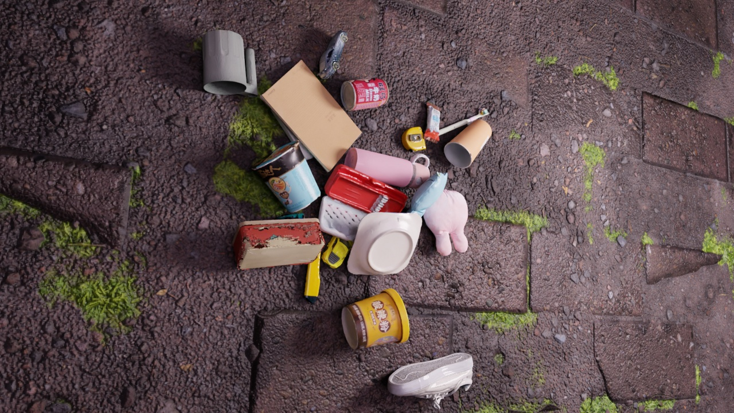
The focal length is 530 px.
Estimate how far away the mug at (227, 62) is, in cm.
105.4
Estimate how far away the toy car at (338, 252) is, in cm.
114.6
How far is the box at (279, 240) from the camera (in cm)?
103.8
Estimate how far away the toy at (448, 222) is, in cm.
127.5
